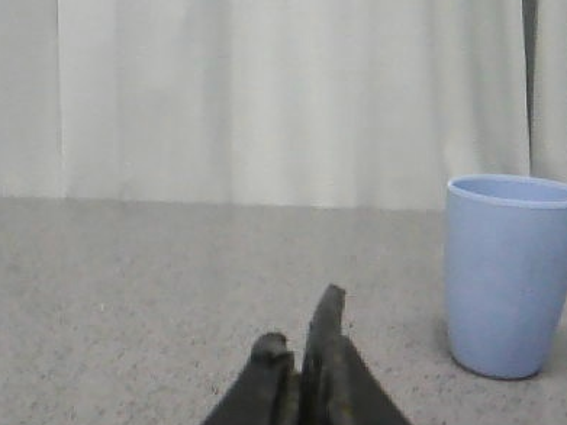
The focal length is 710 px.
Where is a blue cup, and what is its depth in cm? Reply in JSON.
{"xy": [515, 227], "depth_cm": 38.0}
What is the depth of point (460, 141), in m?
0.80
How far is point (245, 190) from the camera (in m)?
0.80
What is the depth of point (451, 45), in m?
0.76
